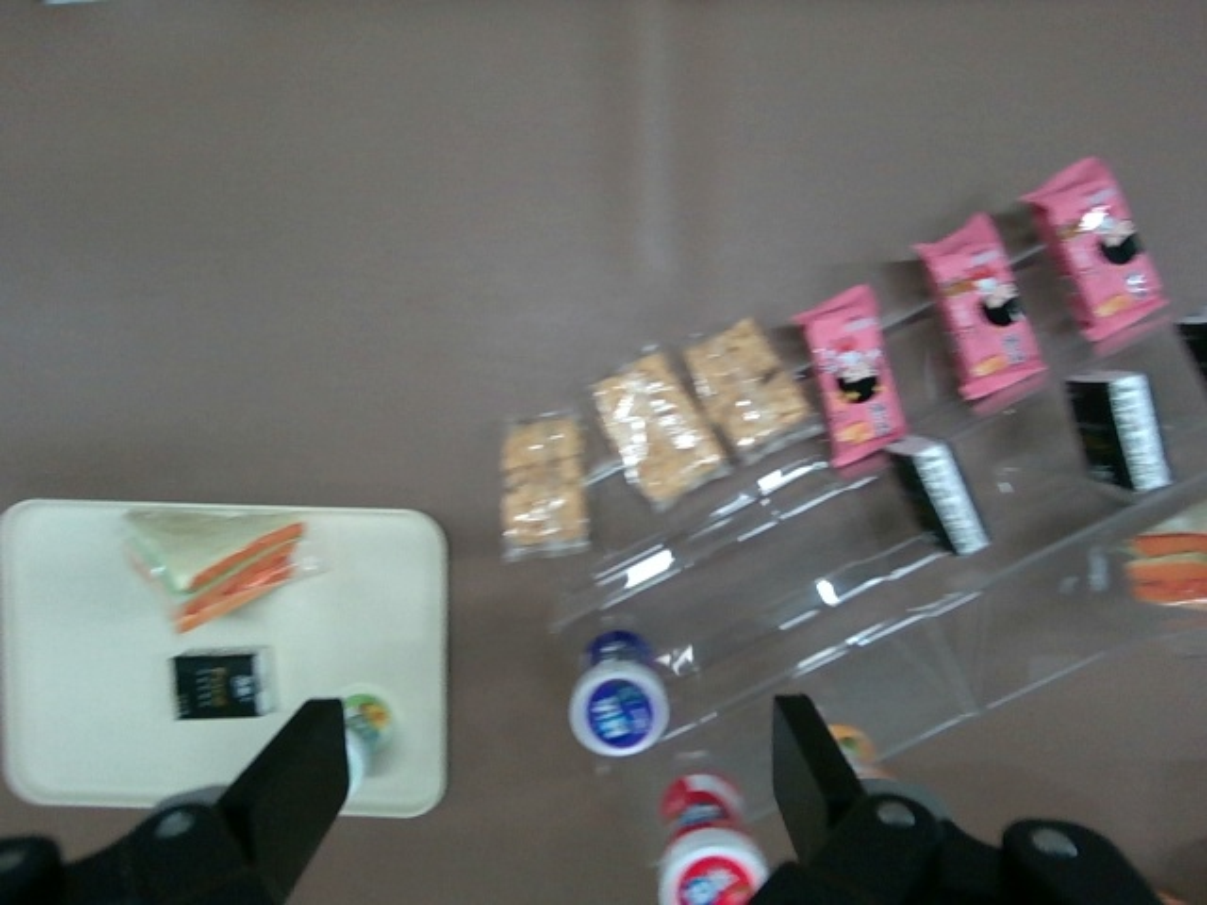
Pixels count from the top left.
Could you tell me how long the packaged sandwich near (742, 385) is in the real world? 9.8 centimeters.
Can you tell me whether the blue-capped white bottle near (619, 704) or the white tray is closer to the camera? The blue-capped white bottle.
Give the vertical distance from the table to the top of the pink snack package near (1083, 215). 6.7 centimeters.
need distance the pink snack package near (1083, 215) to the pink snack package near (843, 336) 18.8 centimeters.
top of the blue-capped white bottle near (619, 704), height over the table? 16.9 centimeters.
